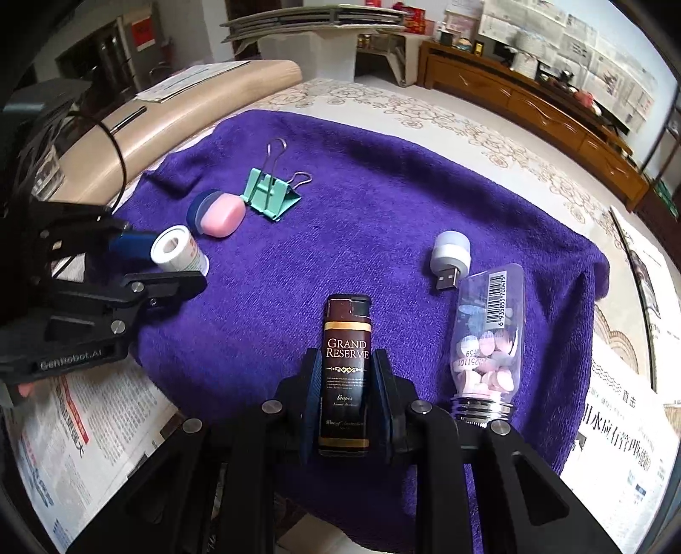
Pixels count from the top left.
<question>Depth estimate for the spot at (425,341), please. Use centimeters. Reply in plain English.</question>
<answer>I'd estimate 13.1 cm.</answer>
<question>What depth does the camera see the spot at (257,339) at? Use centimeters. Reply in plain English.</question>
<answer>Somewhere near 13.2 cm.</answer>
<question>What's the difference between how far the spot at (276,138) is and how far the spot at (241,322) is from the camera? Use centimeters. Reply in plain English.</question>
<answer>About 7.1 cm.</answer>
<question>Does the spot at (530,365) lie beyond 20 cm of the camera? Yes or no?</question>
<answer>No</answer>
